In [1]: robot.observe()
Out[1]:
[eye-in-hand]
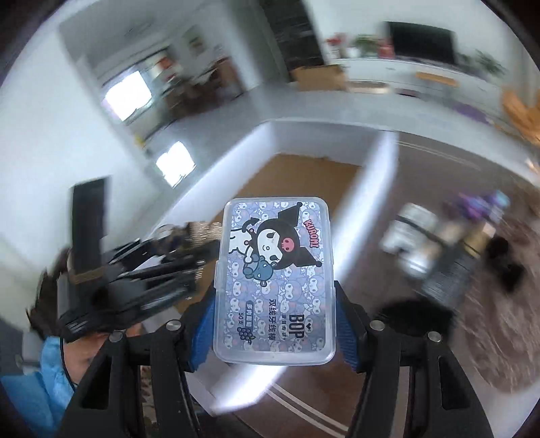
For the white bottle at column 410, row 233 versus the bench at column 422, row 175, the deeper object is the bench.
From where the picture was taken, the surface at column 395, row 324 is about 19.1 centimetres away.
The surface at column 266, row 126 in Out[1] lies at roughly 47.5 centimetres from the camera.
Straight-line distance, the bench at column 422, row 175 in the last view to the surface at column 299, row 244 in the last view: 39.8 centimetres.
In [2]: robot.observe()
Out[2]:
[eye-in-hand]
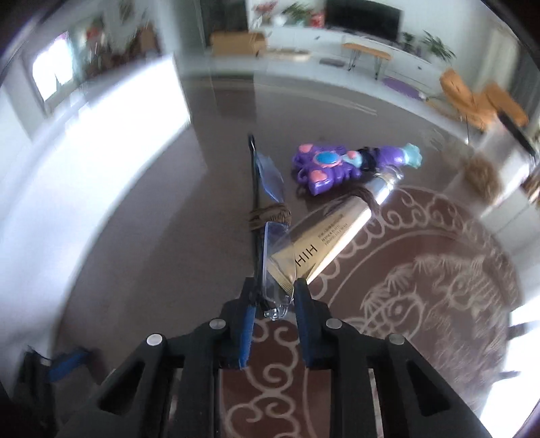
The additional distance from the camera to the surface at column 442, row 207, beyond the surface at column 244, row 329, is 8.9 centimetres.
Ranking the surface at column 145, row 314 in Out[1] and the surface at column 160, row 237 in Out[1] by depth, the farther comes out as the surface at column 160, row 237 in Out[1].
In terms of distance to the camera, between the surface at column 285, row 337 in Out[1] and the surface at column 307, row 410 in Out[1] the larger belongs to the surface at column 307, row 410 in Out[1].
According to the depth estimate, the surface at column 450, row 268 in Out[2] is 13.8 centimetres from the camera.
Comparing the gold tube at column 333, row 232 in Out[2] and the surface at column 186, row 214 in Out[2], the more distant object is the surface at column 186, row 214 in Out[2].
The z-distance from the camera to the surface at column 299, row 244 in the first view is 11.3 centimetres.
